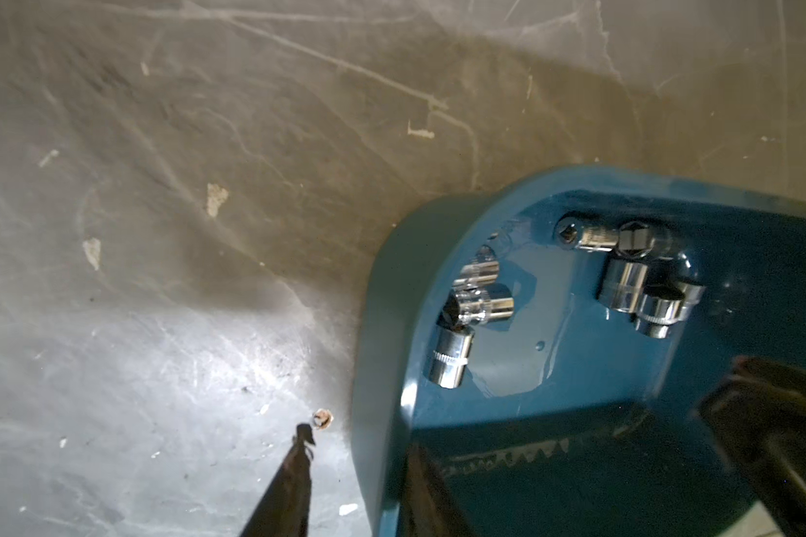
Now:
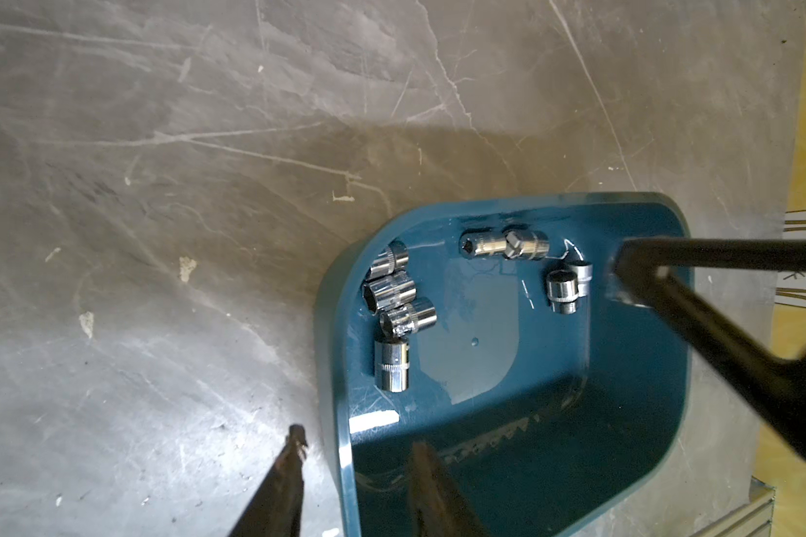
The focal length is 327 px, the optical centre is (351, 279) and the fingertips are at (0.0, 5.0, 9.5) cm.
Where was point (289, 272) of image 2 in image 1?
[340, 221]
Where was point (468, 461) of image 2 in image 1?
[498, 471]
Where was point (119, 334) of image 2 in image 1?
[131, 270]
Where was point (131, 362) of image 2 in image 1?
[145, 305]
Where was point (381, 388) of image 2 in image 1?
[427, 378]
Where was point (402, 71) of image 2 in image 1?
out of view
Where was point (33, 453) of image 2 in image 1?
[33, 390]
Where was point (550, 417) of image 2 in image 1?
[596, 443]
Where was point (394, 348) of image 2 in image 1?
[458, 338]
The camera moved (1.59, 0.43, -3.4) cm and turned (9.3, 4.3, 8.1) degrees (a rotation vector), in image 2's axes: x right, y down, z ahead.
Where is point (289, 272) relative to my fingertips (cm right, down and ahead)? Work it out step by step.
In image 1: (340, 221)
Lens distortion: small
With the camera's turn undone = (340, 221) rotated by (-9.3, -4.3, -8.1) degrees = (311, 278)
Shift in x = 311 - 289 = 22 px
Pixels from centre = 311 - 351 = -40 px
Depth = (focal length * move right - pixels from centre * move ahead) / shift = (327 * 1.59 - (-40) * (-3.4)) / 22 = (519.93 - 136) / 22 = 383.93 / 22 = 17.5 cm
Right of the camera = (x - centre x) * depth / focal length = (289 - 351) * 17.5 / 327 = -3.3 cm
Down from the camera = (y - centre y) * depth / focal length = (272 - 279) * 17.5 / 327 = -0.4 cm
Offset = (right, down, depth) - fingertips = (-3.3, -0.4, 17.5) - (0.0, 5.0, 9.5) = (-3.3, -5.4, 8.0) cm
Is that point where the fingertips would close? no
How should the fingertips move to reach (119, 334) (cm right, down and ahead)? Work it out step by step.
In image 1: (131, 270)
Lens distortion: small, but non-square pixels can throw off triangulation
Depth by eye ≈ 14.1 cm
Right of the camera = (x - centre x) * depth / focal length = (119 - 351) * 14.1 / 327 = -10.0 cm
Down from the camera = (y - centre y) * depth / focal length = (334 - 279) * 14.1 / 327 = 2.4 cm
Offset = (right, down, depth) - fingertips = (-10.0, 2.4, 14.1) - (0.0, 5.0, 9.5) = (-10.0, -2.6, 4.6) cm
Is that point where the fingertips would close? no
